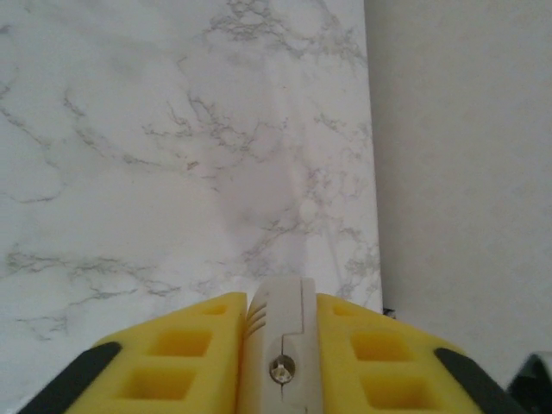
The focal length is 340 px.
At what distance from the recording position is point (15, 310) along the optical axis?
0.640ft

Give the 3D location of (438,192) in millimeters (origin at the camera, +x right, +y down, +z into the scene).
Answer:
(305, -24, 626)

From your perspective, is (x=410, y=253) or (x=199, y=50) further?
(x=410, y=253)

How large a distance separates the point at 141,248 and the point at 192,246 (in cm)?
4.9

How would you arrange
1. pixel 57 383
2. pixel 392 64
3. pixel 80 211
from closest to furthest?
pixel 57 383, pixel 80 211, pixel 392 64

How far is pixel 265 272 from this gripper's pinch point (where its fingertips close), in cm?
28.4

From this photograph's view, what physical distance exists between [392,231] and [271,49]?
450 mm

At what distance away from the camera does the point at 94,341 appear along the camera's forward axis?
23.0cm

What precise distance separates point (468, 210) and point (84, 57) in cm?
61.5

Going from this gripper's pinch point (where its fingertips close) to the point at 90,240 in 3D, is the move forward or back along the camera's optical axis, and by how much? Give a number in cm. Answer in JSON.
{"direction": "forward", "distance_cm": 13.3}

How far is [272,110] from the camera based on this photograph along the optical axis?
0.387 meters

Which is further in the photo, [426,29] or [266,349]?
[426,29]

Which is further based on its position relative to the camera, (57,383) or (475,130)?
(475,130)

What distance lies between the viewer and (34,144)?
203mm

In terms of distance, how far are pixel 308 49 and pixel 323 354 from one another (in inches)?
17.73

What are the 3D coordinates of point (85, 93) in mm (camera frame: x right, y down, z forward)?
(-128, -76, 227)

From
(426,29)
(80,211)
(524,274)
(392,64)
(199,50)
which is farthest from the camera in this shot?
(392,64)

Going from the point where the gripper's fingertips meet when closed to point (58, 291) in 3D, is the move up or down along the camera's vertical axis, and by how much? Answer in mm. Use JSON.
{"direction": "down", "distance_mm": 25}

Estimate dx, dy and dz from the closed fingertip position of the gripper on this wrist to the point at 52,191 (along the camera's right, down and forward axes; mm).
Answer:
(-141, -39, 115)

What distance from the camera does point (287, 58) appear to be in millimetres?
410

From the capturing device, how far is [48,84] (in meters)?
0.209

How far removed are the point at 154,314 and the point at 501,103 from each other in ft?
1.988

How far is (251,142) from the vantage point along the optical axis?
35.8 cm

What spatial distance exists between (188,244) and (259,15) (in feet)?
0.855

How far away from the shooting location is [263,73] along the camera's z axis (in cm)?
37.4

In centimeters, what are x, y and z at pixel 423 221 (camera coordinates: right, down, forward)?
(28.7, 3.0, 64.8)

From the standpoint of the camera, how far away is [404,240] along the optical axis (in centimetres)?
67.3
